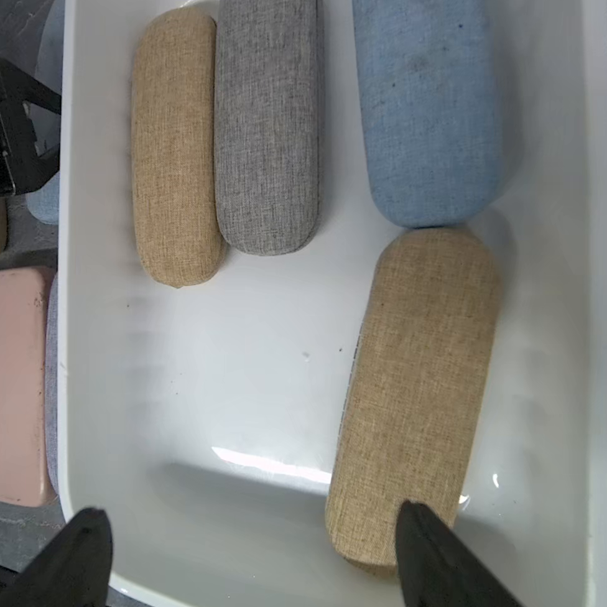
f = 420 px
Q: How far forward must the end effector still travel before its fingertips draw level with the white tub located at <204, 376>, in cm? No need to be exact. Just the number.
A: 16
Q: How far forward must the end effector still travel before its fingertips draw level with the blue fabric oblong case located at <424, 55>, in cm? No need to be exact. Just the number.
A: 16
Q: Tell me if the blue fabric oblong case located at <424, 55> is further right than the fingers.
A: Yep.
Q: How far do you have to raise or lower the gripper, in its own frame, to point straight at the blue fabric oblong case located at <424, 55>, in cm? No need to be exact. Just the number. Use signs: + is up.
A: 9
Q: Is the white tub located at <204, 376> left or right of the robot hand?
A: left
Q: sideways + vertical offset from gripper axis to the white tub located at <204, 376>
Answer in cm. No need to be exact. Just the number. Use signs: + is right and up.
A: -3, -8
